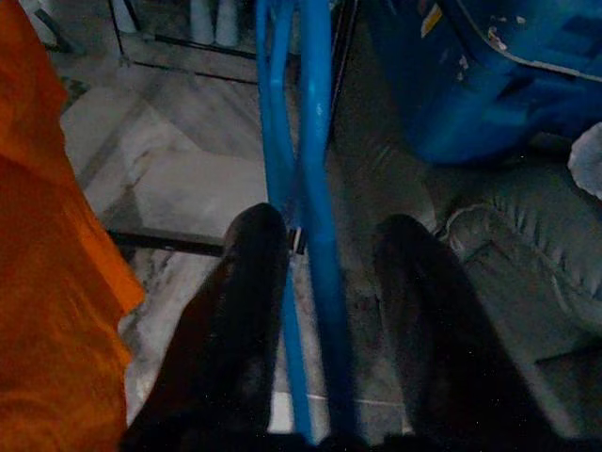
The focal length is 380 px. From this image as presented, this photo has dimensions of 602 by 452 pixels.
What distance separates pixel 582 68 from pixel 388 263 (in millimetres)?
412

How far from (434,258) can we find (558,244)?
322 mm

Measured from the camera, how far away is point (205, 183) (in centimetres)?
87.2

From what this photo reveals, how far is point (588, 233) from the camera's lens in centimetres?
32.1

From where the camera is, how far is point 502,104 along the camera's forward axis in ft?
1.280

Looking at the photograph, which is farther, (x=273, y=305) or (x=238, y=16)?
(x=238, y=16)

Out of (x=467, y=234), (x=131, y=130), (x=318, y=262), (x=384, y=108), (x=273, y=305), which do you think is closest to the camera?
(x=273, y=305)

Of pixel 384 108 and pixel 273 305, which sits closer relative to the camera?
pixel 273 305

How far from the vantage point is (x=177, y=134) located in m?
0.924

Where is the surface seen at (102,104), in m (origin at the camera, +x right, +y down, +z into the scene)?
(-0.497, -0.283, 0.925)

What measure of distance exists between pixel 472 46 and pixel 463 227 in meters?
0.189

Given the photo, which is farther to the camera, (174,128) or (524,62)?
(174,128)

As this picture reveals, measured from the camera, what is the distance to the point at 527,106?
0.392m

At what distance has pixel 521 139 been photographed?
0.435 m

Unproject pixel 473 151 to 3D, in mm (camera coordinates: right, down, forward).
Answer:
(203, -82, 449)

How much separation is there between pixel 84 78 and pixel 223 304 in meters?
1.111

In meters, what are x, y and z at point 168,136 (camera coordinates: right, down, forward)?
(-0.327, -0.204, 0.916)

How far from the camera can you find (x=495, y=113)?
40.0cm

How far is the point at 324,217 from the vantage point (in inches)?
3.82

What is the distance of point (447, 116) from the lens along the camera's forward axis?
41.3 centimetres

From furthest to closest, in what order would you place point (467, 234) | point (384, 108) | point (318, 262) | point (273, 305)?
1. point (384, 108)
2. point (467, 234)
3. point (318, 262)
4. point (273, 305)

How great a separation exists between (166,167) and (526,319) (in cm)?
76.9

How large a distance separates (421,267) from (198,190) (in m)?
0.831
